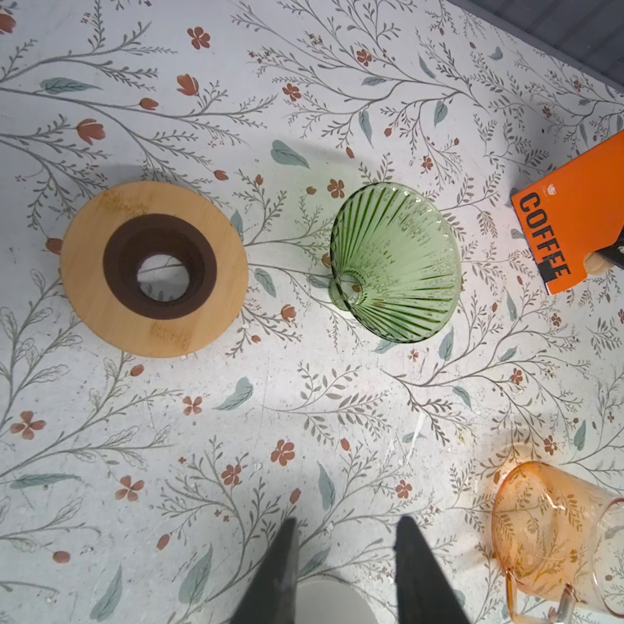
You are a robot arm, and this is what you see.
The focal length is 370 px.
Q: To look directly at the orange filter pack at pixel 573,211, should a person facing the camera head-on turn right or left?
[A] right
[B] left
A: B
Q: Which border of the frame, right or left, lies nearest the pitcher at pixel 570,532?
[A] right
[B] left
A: A
